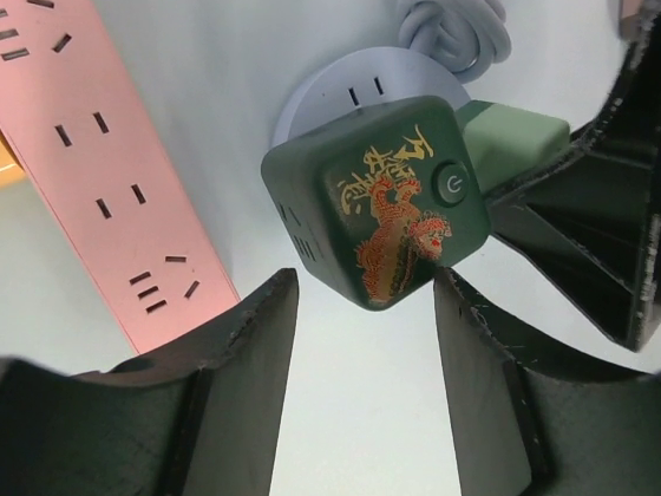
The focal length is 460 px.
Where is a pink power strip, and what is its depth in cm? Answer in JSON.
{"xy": [65, 105], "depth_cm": 15.8}
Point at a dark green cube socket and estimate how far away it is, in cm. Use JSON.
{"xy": [374, 194], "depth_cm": 13.9}
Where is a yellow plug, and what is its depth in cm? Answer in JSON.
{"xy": [5, 170], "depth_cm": 15.7}
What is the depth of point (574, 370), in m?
0.07
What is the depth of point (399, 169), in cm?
14.1
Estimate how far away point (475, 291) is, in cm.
12.1
